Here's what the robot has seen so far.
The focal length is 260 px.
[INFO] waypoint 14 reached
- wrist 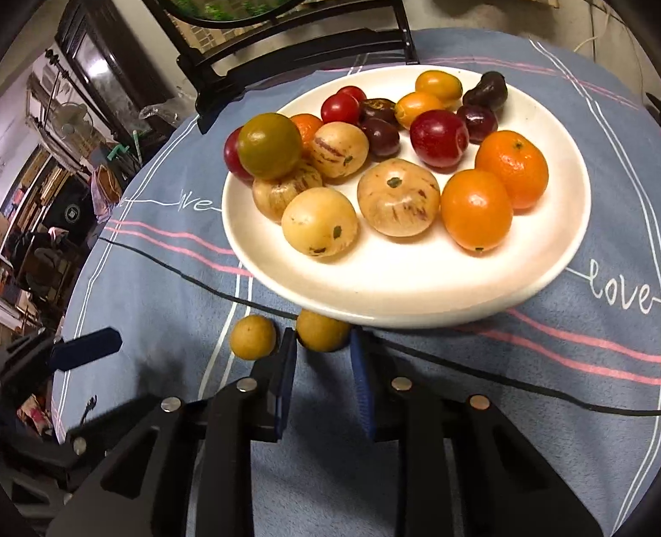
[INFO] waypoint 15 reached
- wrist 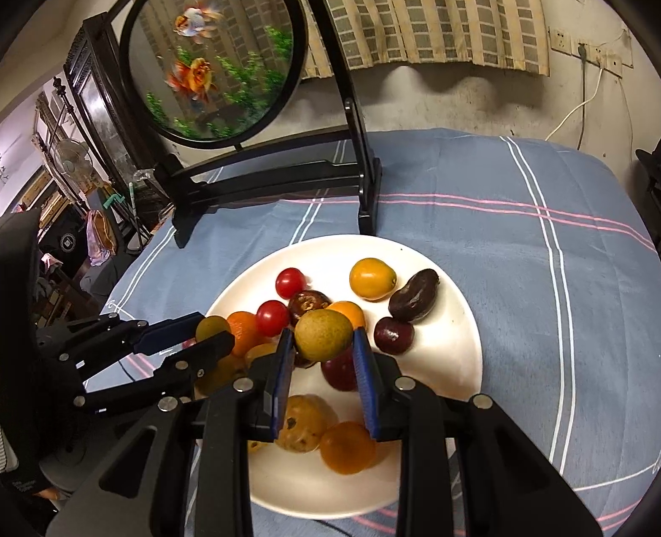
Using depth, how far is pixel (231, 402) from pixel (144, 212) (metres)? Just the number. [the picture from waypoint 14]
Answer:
0.325
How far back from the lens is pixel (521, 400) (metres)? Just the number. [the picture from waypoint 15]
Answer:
0.139
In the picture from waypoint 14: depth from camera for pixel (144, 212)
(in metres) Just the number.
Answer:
0.277
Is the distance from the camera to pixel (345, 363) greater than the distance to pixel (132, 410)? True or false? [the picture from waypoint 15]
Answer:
true
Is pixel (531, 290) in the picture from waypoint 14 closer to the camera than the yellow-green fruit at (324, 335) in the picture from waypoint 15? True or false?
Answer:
true
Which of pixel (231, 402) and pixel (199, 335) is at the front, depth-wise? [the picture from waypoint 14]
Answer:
pixel (231, 402)
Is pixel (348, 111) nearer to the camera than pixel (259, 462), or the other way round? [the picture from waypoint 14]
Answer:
pixel (259, 462)
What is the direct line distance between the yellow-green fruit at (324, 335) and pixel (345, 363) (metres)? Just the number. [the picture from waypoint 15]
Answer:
0.076
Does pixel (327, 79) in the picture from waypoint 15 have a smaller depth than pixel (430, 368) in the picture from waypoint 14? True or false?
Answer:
false
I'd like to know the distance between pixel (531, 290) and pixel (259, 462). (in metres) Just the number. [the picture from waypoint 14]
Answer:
0.158
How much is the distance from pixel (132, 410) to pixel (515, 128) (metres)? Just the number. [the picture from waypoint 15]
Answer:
1.081
